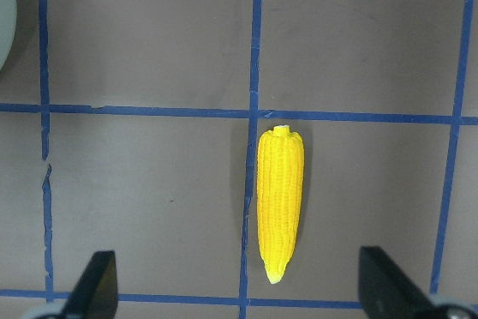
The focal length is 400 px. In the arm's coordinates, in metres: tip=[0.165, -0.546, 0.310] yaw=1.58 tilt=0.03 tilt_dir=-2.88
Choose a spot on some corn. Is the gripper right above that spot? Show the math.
Corn: at (279, 200)
Going straight down, the gripper lands at: (220, 143)
Error right in the image ≈ 0.062 m
Error up in the image ≈ -0.057 m
Image right, in the arm's axes = (cos(yaw), sin(yaw)) = (cos(1.58), sin(1.58)) = (-0.009, 1.000)
Image up, in the arm's axes = (-sin(yaw), cos(yaw)) = (-1.000, -0.009)
Move = error right * image right + error up * image up = 0.062 * (-0.009, 1.000) + (-0.057) * (-1.000, -0.009) = (0.056, 0.063) m
New position = tip + move = (0.165, -0.546) + (0.056, 0.063) = (0.221, -0.483) m
Length of the move = sqrt(0.056^2 + 0.063^2) = 0.084 m
Lined up (within 0.02 m)? 0.084 >= 0.02, so no
